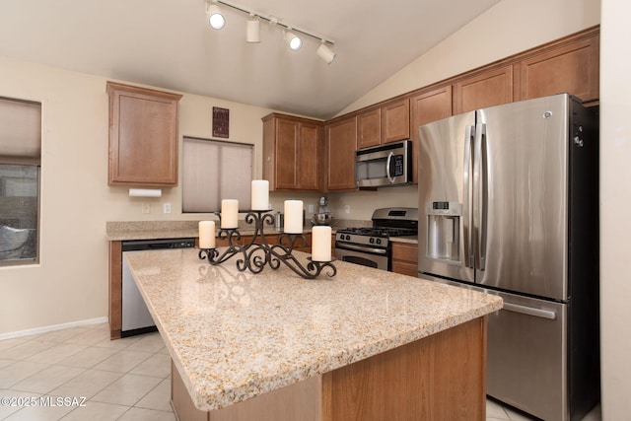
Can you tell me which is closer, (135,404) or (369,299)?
(369,299)

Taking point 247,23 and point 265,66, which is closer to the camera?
point 247,23

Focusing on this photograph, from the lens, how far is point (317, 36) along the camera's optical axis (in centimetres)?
305

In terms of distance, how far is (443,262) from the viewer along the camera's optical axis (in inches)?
89.4

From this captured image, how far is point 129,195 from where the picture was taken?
3.27 meters

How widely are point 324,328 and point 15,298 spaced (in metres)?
3.37

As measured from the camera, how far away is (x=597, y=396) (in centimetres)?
200

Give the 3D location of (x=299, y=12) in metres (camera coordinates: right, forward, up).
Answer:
(-0.13, 2.75, 1.63)

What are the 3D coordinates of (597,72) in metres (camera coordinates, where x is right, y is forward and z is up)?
(1.70, 2.02, 0.83)

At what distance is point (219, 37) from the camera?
115 inches

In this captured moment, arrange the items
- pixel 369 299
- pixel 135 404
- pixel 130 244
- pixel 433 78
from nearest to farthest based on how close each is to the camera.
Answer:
1. pixel 369 299
2. pixel 135 404
3. pixel 130 244
4. pixel 433 78

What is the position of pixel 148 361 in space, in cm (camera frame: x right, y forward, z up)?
(-123, 246, -111)

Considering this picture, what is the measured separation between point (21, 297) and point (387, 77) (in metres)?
4.15

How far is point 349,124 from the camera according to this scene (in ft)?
12.8

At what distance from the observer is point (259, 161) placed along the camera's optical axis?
412 centimetres

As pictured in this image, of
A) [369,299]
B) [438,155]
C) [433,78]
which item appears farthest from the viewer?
[433,78]

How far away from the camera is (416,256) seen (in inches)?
106

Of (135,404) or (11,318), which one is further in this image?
(11,318)

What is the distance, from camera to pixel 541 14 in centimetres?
258

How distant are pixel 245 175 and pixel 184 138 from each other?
2.65 feet

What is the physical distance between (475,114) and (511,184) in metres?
0.50

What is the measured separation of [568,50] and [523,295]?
160cm

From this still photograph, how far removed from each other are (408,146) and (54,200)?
3.25 meters
